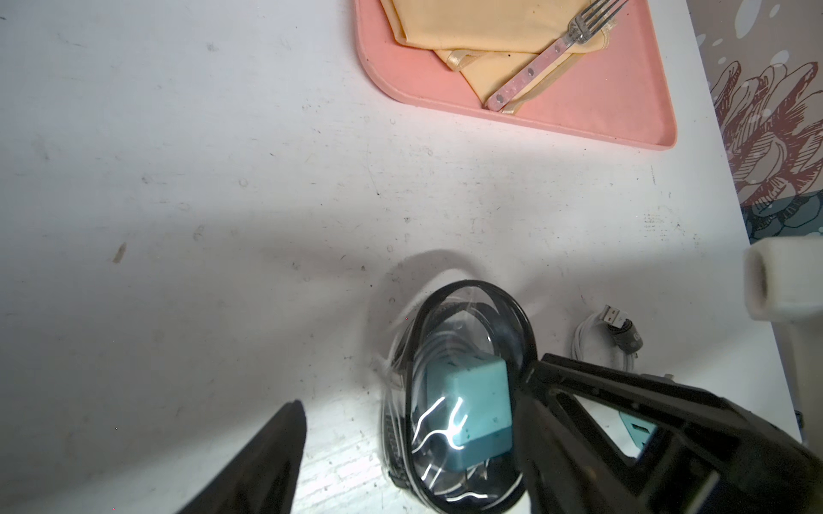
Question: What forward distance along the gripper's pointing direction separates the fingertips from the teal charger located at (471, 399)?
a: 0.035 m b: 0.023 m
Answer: a

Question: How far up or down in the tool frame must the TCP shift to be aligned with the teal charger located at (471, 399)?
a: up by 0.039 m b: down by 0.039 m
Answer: b

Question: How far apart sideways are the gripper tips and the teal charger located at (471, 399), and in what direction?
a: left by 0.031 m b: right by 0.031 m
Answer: b

